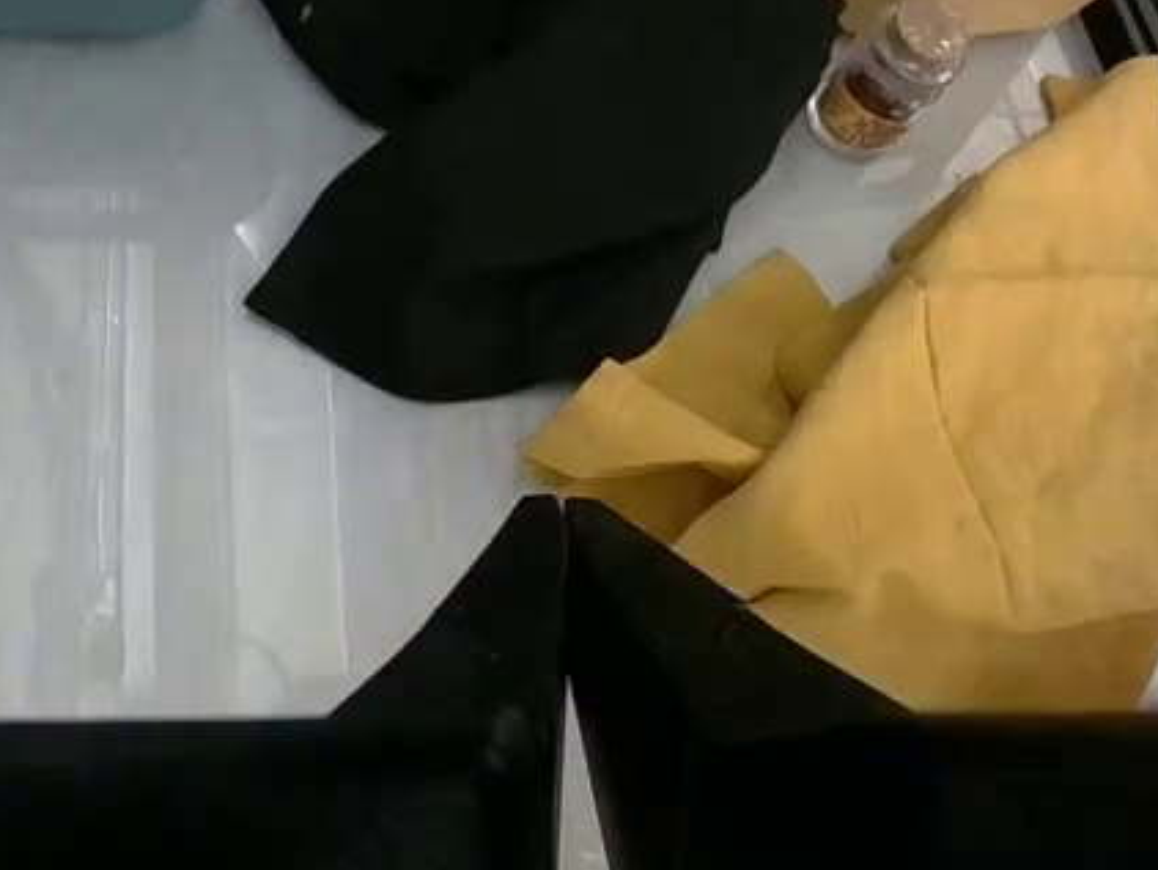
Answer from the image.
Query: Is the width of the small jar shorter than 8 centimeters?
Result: Yes
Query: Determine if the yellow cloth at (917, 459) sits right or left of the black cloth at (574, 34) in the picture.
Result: Right
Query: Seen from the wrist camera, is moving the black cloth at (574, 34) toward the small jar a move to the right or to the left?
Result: Right
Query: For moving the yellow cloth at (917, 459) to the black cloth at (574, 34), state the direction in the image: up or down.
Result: Up
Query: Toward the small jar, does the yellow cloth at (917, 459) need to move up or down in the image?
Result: Up
